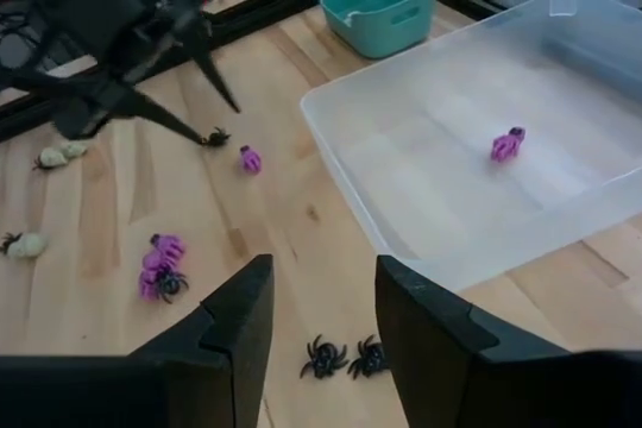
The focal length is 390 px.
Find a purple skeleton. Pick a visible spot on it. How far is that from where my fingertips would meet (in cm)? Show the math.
Where the fingertips would meet: pixel (330, 280), depth ~ 10.9 cm
Purple skeleton: pixel (507, 143), depth ~ 30.0 cm
Ahead = object depth - fingertip depth = 30.0 - 10.9 = 19.1 cm
Right of the fingertips ~ 15.6 cm
Down from the fingertips ~ -7.4 cm
Distance = sqrt(ahead**2 + right**2 + down**2) = sqrt(19.1**2 + 15.6**2 + (-7.4)**2) = 25.7 cm
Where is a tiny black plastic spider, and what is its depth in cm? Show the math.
Position in the image: (171, 278)
Edges: (159, 293), (180, 274)
Size in the image = sqrt((180 - 159)**2 + (293 - 274)**2) = 28 px
Physical size ~ 2.2 cm
Depth = focal length * physical size / size in the image = 390 * 2.2 / 28 = 30.6 cm
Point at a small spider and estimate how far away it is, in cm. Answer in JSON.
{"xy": [219, 137], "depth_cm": 41.4}
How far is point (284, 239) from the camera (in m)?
0.312
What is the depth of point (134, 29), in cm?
27.3
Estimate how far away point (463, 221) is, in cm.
28.0
